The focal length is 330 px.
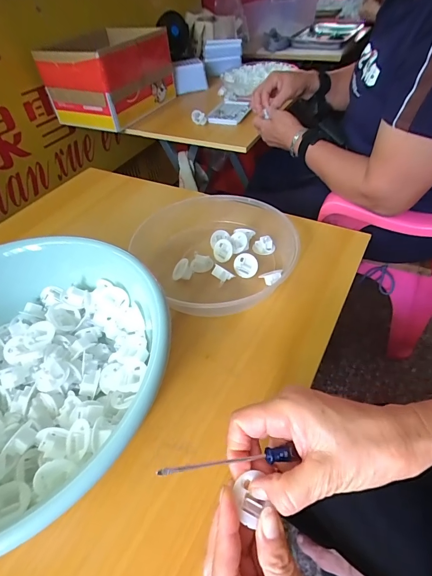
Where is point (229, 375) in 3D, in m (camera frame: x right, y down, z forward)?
(0.015, 0.095, 0.358)

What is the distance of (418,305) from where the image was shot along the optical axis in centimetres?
82.3

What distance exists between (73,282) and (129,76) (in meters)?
0.72

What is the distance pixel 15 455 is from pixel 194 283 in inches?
10.76

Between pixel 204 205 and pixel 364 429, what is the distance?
0.40 m

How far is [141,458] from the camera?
30.8 cm

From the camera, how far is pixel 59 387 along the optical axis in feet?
1.07

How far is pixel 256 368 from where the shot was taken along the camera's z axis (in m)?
0.36

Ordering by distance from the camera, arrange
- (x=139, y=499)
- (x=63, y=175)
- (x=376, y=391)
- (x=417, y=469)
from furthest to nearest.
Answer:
(x=63, y=175), (x=376, y=391), (x=139, y=499), (x=417, y=469)

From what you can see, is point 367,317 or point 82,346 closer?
point 82,346

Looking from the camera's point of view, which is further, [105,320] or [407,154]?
[407,154]

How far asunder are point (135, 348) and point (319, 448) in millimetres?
201

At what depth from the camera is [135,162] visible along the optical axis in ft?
4.57

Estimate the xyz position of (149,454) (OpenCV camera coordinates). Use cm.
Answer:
(-6.2, 15.6, 30.8)

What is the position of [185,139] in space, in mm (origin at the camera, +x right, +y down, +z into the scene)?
(-73, -358, 800)

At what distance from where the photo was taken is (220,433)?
31.6 centimetres

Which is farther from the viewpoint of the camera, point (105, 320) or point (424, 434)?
point (105, 320)

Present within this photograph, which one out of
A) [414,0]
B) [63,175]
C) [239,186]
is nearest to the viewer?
[414,0]

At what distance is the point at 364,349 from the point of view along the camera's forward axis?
0.98m

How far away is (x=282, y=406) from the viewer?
224 mm

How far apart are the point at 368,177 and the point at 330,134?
6.33 inches

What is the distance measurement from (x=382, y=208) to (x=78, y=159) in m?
0.89

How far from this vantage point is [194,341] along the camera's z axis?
1.268 feet
